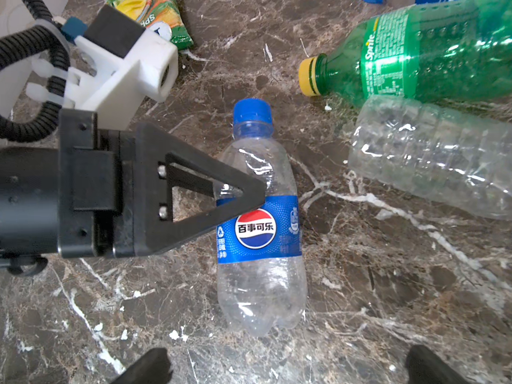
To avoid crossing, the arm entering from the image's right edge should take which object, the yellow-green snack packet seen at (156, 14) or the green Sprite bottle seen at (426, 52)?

the green Sprite bottle

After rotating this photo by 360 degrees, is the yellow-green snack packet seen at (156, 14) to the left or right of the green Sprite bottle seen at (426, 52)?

left

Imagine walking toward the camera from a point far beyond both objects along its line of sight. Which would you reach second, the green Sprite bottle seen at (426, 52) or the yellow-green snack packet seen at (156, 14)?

the green Sprite bottle

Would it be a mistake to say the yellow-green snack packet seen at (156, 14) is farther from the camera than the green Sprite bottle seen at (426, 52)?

no

